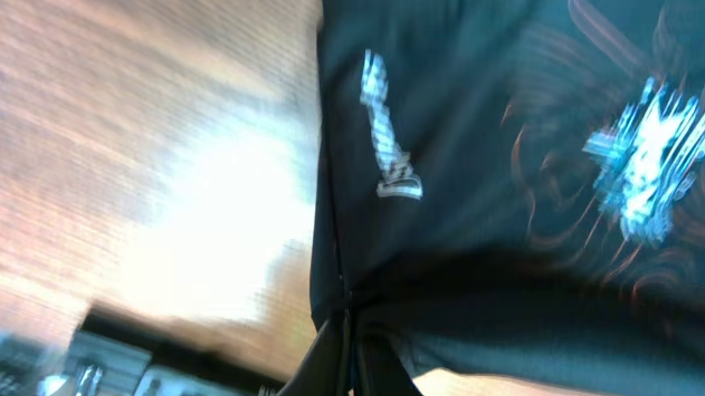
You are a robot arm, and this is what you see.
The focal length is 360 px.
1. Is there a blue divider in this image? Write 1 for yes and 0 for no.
0
2. Distance of the surface at (122, 44) from the lens?
Close to 16.3 cm.
